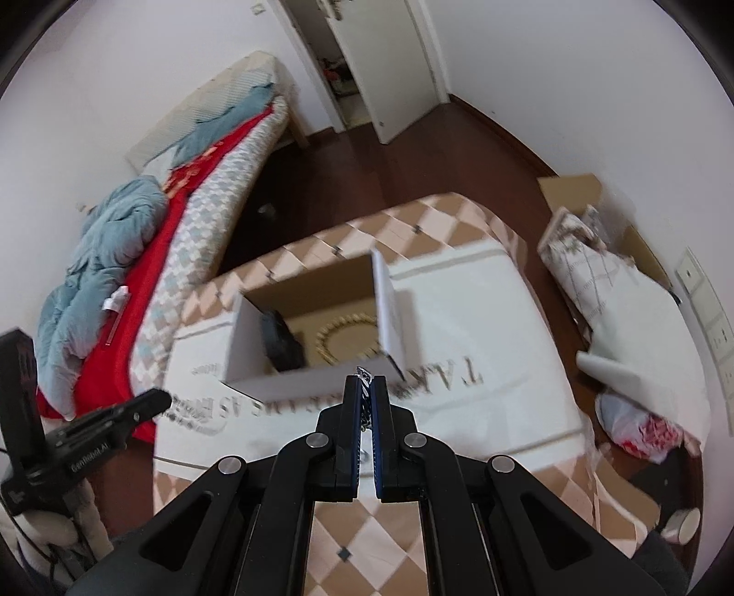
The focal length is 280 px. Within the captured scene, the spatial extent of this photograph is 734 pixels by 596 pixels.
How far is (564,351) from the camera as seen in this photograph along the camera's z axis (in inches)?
24.12

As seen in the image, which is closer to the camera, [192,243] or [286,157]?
[192,243]

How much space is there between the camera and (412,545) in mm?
184

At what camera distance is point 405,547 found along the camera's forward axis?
0.605 ft

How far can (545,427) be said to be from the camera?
0.200 m

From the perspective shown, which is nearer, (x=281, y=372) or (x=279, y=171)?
(x=281, y=372)

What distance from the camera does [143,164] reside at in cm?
166.5

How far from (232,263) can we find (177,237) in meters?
0.704

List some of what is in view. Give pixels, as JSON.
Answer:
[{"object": "chain necklace", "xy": [363, 376]}]

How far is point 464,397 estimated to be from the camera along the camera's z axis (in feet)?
0.808

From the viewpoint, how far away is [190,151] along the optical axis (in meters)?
1.472

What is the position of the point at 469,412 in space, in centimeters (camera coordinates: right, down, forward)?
(9.6, 9.3, 23.6)

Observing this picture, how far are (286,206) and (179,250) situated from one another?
3.097 ft

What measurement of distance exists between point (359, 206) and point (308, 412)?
3.657ft

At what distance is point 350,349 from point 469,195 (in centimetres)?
100.6

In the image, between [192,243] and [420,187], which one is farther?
[420,187]

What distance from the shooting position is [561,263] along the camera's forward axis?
21.49 inches

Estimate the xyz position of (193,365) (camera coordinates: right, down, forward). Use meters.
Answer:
(-0.282, 0.088, 0.397)
